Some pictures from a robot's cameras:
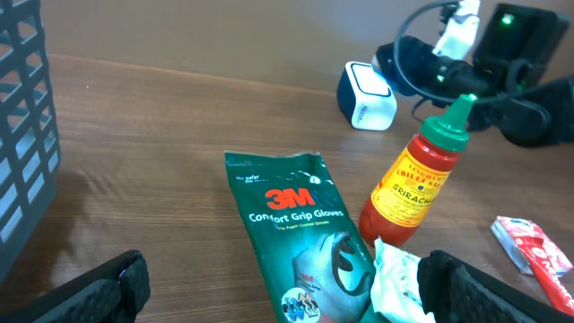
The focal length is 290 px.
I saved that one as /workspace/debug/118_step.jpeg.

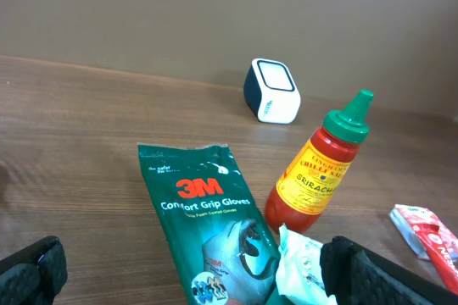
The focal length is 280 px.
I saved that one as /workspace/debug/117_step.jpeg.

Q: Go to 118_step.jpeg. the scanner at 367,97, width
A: 11.3 centimeters
